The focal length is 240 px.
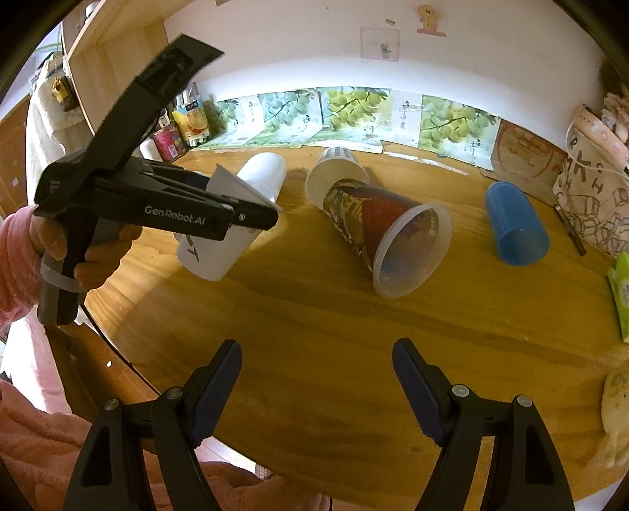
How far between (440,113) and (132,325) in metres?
0.590

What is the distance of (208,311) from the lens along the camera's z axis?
0.748 ft

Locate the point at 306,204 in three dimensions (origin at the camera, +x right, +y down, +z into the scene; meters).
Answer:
(-0.015, -0.095, 0.307)

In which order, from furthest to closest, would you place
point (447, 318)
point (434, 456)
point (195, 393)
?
point (447, 318) → point (434, 456) → point (195, 393)

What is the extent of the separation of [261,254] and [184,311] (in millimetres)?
106

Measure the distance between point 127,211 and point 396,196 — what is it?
0.186 m

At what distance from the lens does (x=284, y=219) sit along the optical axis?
293 mm

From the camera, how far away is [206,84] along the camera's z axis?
0.437 m

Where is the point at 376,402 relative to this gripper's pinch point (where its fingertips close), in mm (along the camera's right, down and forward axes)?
(43, 58, 36)

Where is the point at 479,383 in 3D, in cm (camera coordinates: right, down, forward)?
(13.6, 8.9, 15.8)

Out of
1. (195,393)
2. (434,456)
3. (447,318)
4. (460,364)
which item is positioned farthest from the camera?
(447,318)

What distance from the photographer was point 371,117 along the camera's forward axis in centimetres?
40.8

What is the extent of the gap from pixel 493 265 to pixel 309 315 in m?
0.211

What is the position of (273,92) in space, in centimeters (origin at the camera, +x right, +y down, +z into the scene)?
(-10.2, -41.8, 42.3)

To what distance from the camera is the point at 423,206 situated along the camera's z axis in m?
0.156

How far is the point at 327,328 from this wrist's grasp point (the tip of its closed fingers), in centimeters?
7.7

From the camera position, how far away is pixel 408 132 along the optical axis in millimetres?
400

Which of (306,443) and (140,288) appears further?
(140,288)

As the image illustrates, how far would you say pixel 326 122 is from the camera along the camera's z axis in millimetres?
453

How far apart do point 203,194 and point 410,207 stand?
141 millimetres

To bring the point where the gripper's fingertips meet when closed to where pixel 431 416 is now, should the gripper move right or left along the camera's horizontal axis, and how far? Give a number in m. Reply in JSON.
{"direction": "right", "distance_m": 0.038}

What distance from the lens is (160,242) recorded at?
1.000 feet

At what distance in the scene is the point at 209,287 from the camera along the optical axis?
24.5 cm

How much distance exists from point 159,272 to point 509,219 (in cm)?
42.3

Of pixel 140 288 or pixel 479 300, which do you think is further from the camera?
pixel 140 288

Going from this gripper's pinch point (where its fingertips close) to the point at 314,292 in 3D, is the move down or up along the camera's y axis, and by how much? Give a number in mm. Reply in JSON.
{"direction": "up", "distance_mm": 23}

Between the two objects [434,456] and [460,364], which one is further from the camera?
[460,364]
